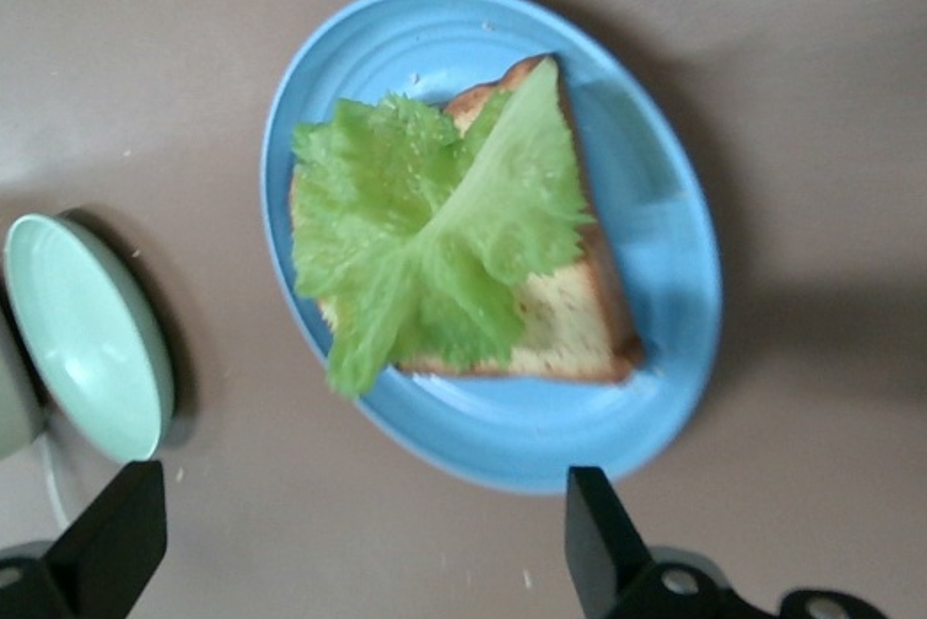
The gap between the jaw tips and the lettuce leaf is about 93 mm.
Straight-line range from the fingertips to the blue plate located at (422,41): 148 mm.
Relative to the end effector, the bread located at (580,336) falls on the right.
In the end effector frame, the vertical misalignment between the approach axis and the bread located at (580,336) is 15 mm up.
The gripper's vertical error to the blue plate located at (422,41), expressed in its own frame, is 117 mm up.
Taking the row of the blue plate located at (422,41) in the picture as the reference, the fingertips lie below it.
